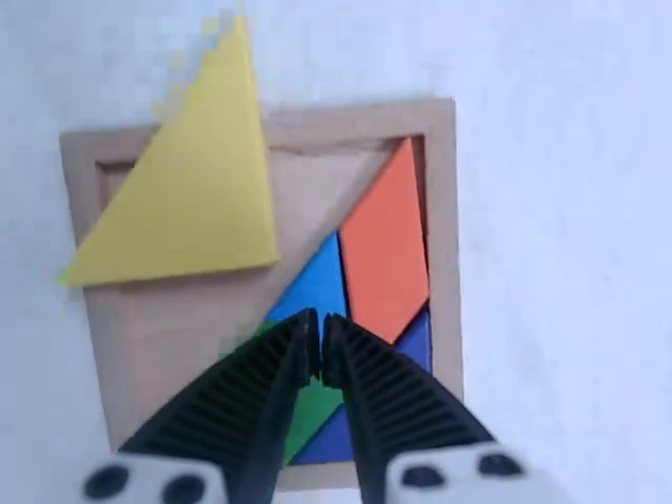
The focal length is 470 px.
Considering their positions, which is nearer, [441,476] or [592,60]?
[441,476]

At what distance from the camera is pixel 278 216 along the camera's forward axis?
15.2 cm

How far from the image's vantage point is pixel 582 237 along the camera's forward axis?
0.501 feet

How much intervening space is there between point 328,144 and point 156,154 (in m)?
0.05

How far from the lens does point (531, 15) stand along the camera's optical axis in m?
0.14

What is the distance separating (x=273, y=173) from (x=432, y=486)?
10.4 centimetres

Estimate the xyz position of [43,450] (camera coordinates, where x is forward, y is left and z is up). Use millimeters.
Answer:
(168, 108, -71)

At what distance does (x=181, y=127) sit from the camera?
0.462 ft

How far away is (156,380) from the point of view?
0.16 meters

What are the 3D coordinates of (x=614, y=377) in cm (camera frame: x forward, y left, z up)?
(16.0, -9.0, -4.2)

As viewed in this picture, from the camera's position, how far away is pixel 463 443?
0.266ft

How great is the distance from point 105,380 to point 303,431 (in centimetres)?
6.9

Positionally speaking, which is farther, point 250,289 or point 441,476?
point 250,289

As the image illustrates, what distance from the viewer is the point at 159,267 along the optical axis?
14.4 cm

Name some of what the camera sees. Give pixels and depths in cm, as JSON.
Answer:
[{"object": "yellow triangle", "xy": [194, 200], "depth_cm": 14.2}, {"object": "tray", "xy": [441, 179], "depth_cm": 14.4}]

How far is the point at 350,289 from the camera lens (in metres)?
0.15
